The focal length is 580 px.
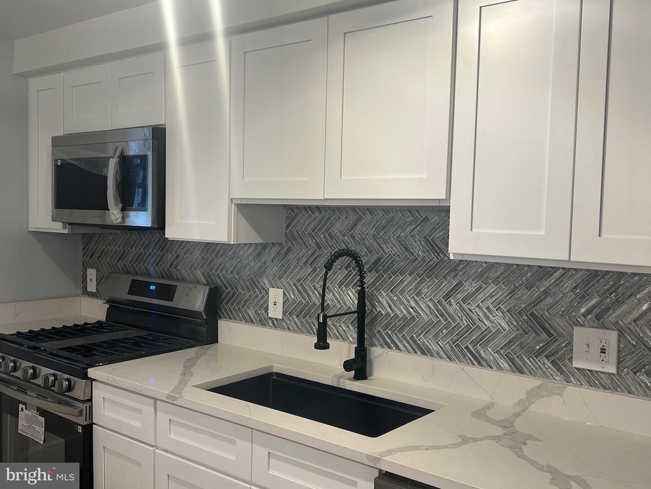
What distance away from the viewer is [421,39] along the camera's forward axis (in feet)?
5.70

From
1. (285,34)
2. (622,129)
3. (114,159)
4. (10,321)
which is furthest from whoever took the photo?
(10,321)

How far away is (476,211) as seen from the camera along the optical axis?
5.39 feet

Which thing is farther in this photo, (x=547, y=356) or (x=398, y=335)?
(x=398, y=335)

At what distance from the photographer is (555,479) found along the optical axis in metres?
1.35

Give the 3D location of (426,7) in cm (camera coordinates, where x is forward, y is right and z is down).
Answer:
(172, 30, -70)

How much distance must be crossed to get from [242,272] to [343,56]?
1.17 meters

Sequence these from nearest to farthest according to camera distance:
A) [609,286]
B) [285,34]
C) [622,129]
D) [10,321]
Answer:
[622,129], [609,286], [285,34], [10,321]

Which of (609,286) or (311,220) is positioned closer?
(609,286)

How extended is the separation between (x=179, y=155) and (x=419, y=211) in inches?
41.4

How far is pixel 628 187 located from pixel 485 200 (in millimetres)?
363

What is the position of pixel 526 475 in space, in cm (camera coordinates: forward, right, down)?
(137, 47, 55)

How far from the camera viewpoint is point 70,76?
291 cm

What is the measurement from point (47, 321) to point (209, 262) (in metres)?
1.11

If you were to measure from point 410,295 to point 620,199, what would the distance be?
0.89 meters

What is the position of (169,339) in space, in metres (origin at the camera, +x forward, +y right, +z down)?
(2.73, -0.74, 0.45)

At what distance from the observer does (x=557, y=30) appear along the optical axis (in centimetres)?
150

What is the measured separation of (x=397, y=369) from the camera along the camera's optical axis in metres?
2.15

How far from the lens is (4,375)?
8.54ft

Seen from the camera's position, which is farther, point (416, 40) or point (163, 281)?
point (163, 281)

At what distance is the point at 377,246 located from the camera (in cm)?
223

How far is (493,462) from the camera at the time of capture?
4.70 ft

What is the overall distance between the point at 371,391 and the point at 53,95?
2263 mm
